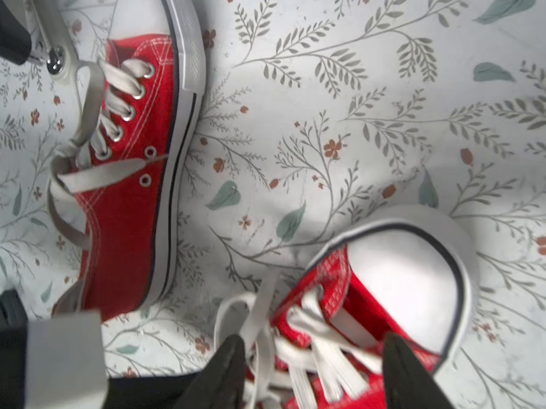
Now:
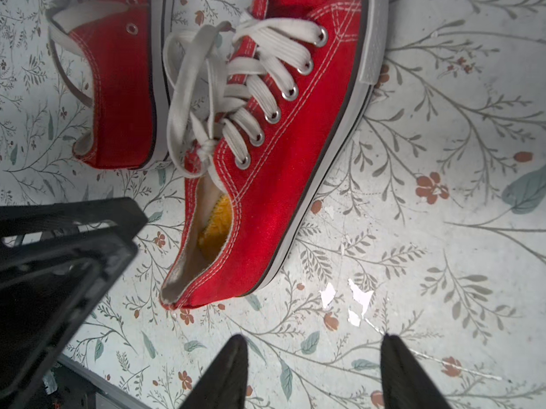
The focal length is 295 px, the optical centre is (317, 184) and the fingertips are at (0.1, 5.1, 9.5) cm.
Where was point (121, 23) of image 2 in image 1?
[134, 178]
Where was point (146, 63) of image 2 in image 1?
[153, 211]
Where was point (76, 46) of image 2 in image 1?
[80, 208]
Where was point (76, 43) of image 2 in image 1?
[81, 206]
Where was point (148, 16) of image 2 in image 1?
[164, 163]
